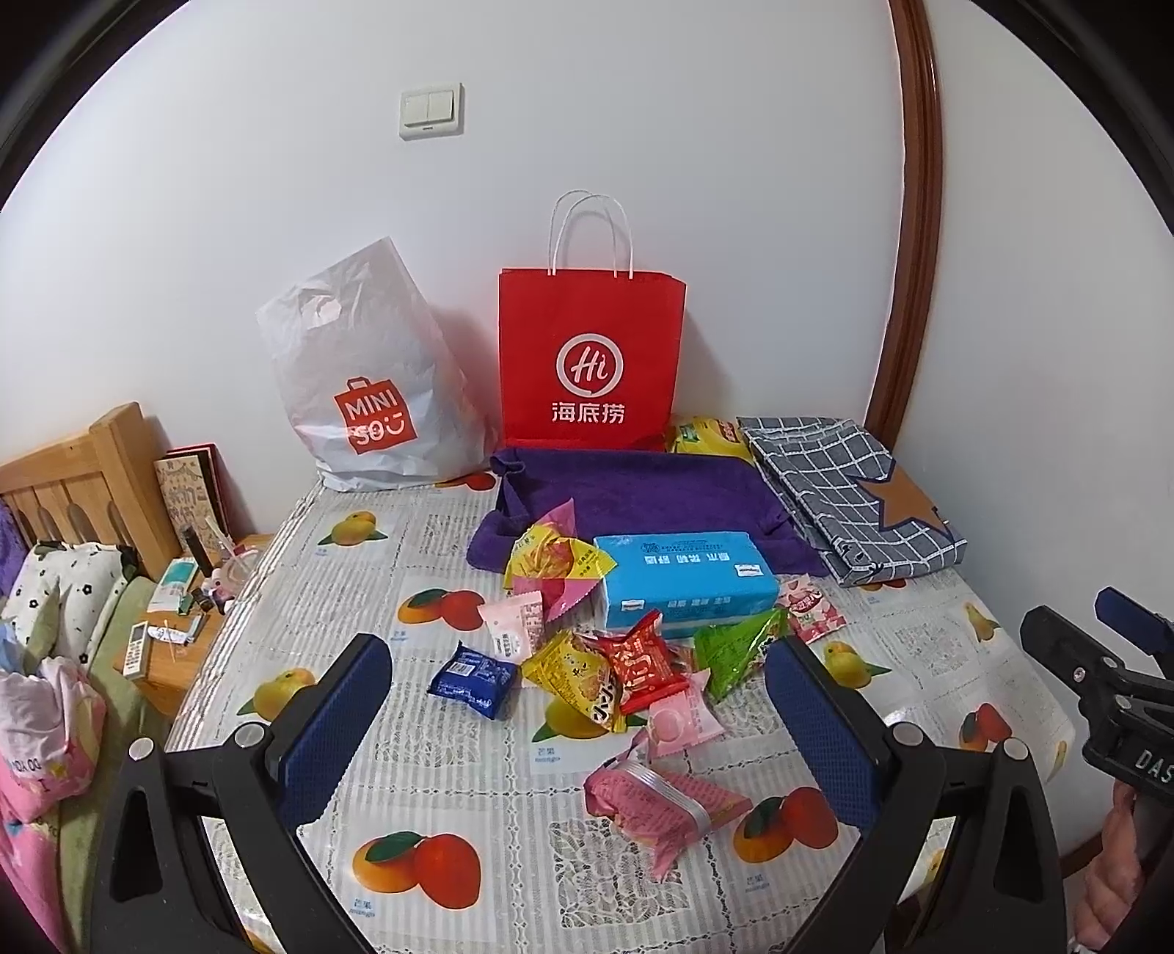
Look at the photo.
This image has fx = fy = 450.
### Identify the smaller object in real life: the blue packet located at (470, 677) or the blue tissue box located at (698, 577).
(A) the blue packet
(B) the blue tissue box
(A) the blue packet

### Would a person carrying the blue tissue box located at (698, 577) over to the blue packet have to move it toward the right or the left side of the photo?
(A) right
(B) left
(B) left

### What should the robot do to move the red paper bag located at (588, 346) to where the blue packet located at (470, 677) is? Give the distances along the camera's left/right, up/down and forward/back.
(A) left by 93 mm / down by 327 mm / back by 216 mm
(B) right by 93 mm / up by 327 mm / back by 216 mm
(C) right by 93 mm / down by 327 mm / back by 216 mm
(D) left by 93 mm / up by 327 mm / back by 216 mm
(A) left by 93 mm / down by 327 mm / back by 216 mm

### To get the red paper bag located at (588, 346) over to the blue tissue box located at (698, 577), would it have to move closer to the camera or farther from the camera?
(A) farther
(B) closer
(B) closer

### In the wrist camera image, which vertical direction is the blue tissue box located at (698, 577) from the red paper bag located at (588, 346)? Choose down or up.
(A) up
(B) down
(B) down

